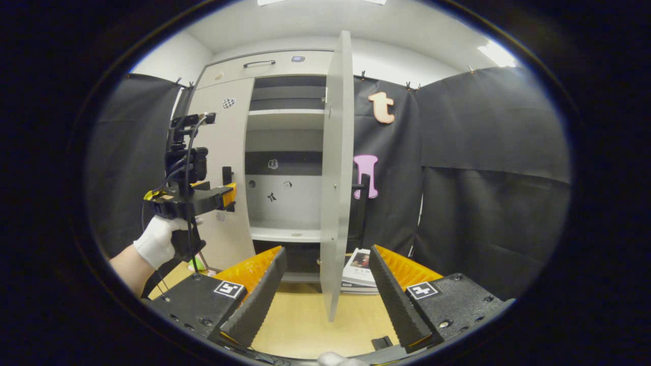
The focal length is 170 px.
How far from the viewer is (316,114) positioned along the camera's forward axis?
0.44 metres

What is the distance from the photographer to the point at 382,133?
3.257ft

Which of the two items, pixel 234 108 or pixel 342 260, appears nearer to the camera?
pixel 342 260

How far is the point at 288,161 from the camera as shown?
2.488ft

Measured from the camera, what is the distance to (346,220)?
0.22m

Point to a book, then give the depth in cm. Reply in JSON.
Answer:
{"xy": [362, 264], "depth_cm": 69.5}

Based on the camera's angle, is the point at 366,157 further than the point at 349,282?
Yes

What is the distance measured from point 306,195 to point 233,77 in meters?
0.68

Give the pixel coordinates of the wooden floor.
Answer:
(305, 325)

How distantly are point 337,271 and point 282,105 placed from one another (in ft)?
2.46

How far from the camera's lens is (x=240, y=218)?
454 millimetres

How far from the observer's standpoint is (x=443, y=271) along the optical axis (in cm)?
75.8

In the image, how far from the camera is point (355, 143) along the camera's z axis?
3.277ft

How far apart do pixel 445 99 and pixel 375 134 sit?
1.978ft

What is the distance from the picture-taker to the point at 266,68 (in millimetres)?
373

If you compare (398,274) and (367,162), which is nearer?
(398,274)

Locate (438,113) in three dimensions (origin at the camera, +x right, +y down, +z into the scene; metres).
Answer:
(0.747, -0.562, 0.798)

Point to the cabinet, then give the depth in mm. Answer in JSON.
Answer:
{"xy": [285, 152], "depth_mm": 747}

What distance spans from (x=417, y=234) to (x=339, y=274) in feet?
3.70

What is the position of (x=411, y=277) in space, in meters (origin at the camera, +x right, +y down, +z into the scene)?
(0.057, 0.069, 0.083)
